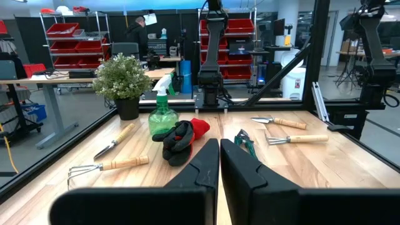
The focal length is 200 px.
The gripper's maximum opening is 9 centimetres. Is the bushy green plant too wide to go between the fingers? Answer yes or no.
Yes.
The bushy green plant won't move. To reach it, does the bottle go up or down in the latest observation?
Up.
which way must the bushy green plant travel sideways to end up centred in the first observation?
Right.
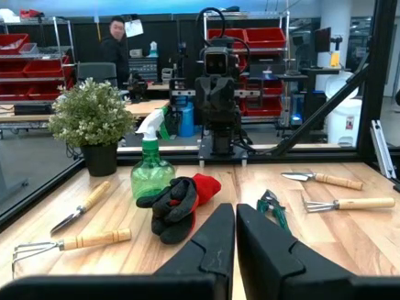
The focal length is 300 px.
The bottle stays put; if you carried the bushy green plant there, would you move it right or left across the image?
Right.
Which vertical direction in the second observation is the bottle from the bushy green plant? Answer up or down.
Down.
